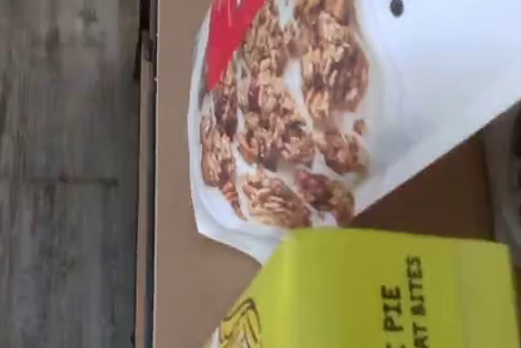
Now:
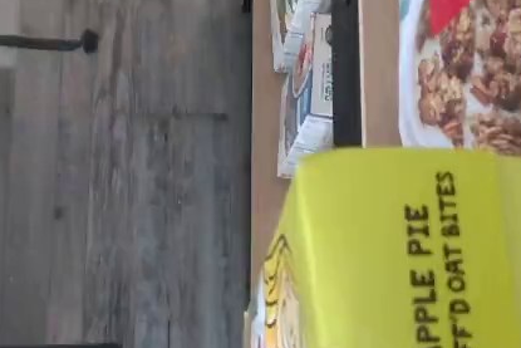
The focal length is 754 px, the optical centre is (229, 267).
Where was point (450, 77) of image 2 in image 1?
[221, 135]
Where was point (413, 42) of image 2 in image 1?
[197, 98]
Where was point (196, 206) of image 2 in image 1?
[82, 274]
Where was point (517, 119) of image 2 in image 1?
[281, 180]
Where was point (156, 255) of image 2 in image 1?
[37, 325]
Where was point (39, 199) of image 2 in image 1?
out of view
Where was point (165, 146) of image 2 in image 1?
[50, 212]
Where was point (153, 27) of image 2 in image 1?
[41, 91]
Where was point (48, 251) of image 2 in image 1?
out of view
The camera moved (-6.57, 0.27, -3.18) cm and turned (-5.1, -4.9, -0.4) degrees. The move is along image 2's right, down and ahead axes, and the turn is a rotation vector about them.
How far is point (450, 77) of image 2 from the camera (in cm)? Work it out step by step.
Match in image 1: (221, 135)
Lens distortion: small
Corrected for the turn = (221, 135) rotated by (5.1, 4.9, 0.4) degrees = (287, 64)
Disparity in x = 287 − 450 = -163 px
Pixels from centre = 287 − 229 = 58 px
Depth = (focal length × move right − pixels from centre × move ahead) ÷ disparity = (754 × (-6.57) − 58 × (-3.18)) ÷ (-163) = (-4953.78 − (-184.44)) ÷ (-163) = -4769.34 ÷ (-163) = 29.3 cm
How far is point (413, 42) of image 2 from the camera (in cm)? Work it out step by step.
Match in image 1: (197, 98)
Lens distortion: small
Corrected for the turn = (197, 98) rotated by (5.1, 4.9, 0.4) degrees = (263, 26)
Disparity in x = 263 − 413 = -150 px
Pixels from centre = 263 − 229 = 34 px
Depth = (focal length × move right − pixels from centre × move ahead) ÷ disparity = (754 × (-6.57) − 34 × (-3.18)) ÷ (-150) = (-4953.78 − (-108.12)) ÷ (-150) = -4845.66 ÷ (-150) = 32.3 cm
